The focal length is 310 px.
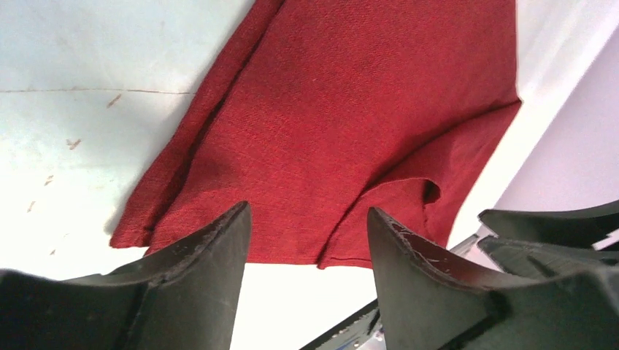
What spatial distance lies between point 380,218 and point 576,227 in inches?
10.19

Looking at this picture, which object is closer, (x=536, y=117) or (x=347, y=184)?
(x=347, y=184)

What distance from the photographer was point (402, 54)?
0.19 meters

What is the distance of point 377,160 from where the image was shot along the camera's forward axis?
238 millimetres

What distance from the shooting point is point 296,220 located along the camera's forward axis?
21.2 centimetres

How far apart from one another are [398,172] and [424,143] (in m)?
0.04

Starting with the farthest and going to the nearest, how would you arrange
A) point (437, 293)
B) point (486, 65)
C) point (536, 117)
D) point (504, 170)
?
point (504, 170)
point (536, 117)
point (486, 65)
point (437, 293)

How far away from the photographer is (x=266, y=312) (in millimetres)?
266

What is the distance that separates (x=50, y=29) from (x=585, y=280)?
12.5cm

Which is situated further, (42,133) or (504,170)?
(504,170)

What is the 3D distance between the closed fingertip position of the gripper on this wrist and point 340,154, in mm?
65

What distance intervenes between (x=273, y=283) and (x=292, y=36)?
0.18 metres

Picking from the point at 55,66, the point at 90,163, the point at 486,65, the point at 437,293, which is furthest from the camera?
the point at 486,65

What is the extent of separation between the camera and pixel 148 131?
0.386ft

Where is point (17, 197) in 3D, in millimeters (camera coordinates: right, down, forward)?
(-96, 7, 102)

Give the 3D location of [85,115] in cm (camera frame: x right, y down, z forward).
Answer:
(-7.4, -2.0, 10.1)

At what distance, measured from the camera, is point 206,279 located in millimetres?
88

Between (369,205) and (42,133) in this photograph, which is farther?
(369,205)

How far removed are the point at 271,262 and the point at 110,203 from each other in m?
0.12

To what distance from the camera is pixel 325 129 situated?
0.587 ft

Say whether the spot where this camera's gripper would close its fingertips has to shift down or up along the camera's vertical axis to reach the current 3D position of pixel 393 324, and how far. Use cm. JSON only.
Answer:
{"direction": "down", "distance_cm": 3.0}

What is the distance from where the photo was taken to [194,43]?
0.365 ft

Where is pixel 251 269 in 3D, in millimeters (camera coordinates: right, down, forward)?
(-41, 63, 214)

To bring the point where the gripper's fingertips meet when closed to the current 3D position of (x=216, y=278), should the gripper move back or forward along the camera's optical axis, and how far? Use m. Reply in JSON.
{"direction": "back", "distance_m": 0.053}

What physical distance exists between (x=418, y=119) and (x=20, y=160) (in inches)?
9.15

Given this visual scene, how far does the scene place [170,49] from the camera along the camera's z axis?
0.351ft

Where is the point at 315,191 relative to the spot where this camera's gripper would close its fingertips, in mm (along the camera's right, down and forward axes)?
(5, -8, 59)
